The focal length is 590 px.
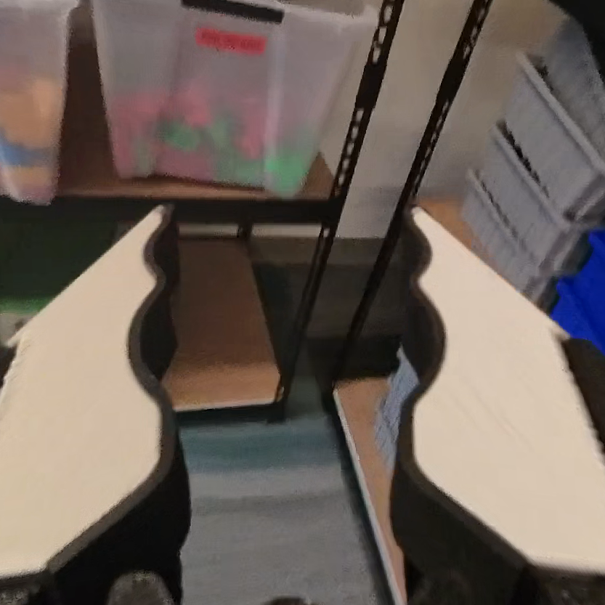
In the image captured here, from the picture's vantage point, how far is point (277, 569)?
4.143 feet

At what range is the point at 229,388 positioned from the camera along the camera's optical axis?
4.720 ft

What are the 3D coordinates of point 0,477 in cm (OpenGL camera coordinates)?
(-3.7, -2.1, -7.1)

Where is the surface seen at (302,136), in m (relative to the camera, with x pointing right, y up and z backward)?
(-0.003, 0.264, -0.904)

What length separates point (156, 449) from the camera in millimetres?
75

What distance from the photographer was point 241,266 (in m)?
1.764

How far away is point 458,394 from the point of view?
0.084 m

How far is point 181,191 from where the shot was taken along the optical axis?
3.156 ft

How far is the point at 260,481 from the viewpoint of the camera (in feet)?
4.585

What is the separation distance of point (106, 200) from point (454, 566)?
0.935 meters

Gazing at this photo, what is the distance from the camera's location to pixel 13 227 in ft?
3.921

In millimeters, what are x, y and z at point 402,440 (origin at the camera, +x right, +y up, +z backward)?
(13, -18, -78)

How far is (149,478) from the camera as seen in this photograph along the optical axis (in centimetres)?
7.2
